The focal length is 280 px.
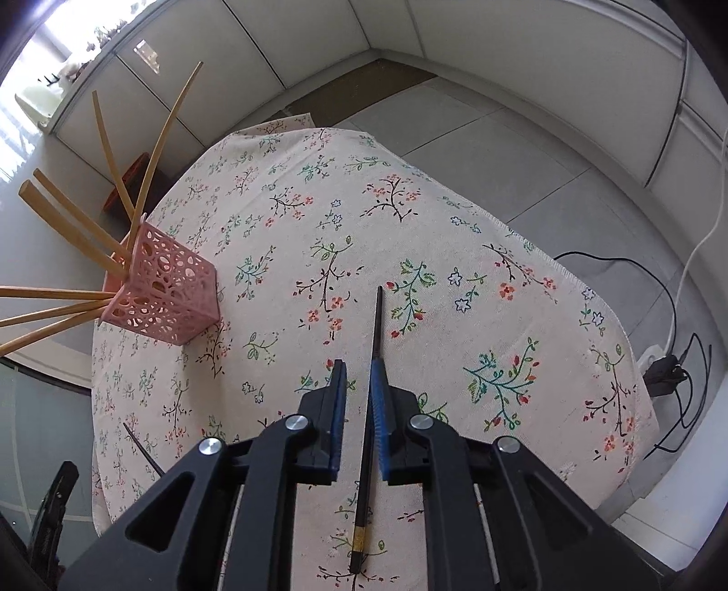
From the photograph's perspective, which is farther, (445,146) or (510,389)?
(445,146)

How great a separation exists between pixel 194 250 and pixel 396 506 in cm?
33.0

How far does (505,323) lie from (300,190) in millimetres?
219

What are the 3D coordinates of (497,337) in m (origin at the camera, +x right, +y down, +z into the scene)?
(0.081, 0.021, 0.149)

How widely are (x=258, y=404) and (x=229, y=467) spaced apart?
13.6 centimetres

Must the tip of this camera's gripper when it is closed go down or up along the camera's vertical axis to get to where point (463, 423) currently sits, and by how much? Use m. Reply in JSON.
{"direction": "down", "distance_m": 0.032}

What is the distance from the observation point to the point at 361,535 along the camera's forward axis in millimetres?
129

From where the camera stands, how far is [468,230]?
0.594ft

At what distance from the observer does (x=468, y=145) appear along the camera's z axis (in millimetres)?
536

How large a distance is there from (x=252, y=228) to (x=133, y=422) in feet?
0.936

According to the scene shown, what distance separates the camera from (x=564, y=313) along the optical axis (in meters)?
0.142

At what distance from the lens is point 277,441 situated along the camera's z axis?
67mm

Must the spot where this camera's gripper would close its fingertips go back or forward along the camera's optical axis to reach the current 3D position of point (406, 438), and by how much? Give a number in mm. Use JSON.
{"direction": "back", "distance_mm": 60}

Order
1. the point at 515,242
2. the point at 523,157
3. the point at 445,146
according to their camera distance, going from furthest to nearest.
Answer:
the point at 445,146
the point at 523,157
the point at 515,242

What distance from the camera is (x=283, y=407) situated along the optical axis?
0.181m

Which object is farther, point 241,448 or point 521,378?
point 521,378

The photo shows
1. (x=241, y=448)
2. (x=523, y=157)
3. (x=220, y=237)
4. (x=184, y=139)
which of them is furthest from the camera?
(x=184, y=139)

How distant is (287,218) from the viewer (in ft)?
0.817

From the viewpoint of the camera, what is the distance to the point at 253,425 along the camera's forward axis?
0.183 m

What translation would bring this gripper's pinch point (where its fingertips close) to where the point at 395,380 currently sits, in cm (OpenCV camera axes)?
(2.0, 1.1, 3.3)

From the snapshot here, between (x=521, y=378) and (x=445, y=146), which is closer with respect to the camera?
(x=521, y=378)

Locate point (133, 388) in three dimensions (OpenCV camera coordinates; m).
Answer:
(-0.287, 0.112, 0.258)

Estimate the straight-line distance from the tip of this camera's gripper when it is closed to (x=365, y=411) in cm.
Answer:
4.5

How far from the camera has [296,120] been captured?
0.434m

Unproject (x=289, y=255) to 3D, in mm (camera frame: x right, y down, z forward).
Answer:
(-59, -39, 230)

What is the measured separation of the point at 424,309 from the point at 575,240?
41.6 cm

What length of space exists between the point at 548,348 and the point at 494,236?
0.296 feet
